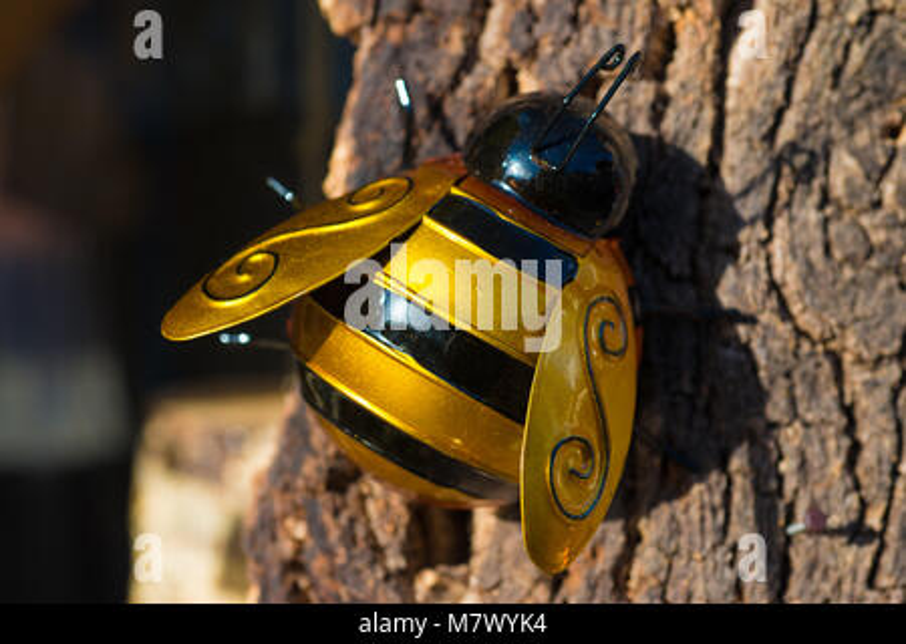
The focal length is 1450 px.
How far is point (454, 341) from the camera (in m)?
0.44
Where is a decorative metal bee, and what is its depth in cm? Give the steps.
Location: (456, 363)
Endpoints: (468, 504), (488, 117)
Apparent span = sqrt((488 - 468)^2 + (504 - 117)^2) = 388 px
Physical span ≈ 12.2 cm
Distance from the camera = focal length * physical span / apparent span = 1450 * 12.2 / 388 = 45.6 cm
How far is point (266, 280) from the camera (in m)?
0.45
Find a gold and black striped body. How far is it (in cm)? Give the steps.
Location: (447, 363)
Endpoints: (379, 475), (508, 202)
Apparent span = sqrt((508 - 379)^2 + (475 - 202)^2) = 302 px
Physical span ≈ 9.4 cm
Distance from the camera = focal length * physical span / apparent span = 1450 * 9.4 / 302 = 45.1 cm
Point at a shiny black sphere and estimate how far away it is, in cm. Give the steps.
Location: (544, 170)
Endpoints: (480, 125), (629, 196)
Apparent span = sqrt((629 - 480)^2 + (196 - 125)^2) = 165 px
Physical span ≈ 5.4 cm
Distance from the camera = focal length * physical span / apparent span = 1450 * 5.4 / 165 = 47.5 cm
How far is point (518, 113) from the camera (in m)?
0.48
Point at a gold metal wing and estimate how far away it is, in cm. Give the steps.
Location: (580, 415)
Endpoints: (552, 572), (605, 250)
Apparent span = sqrt((605 - 552)^2 + (572 - 250)^2) = 326 px
Physical span ≈ 10.2 cm
Distance from the camera = focal length * physical span / apparent span = 1450 * 10.2 / 326 = 45.4 cm
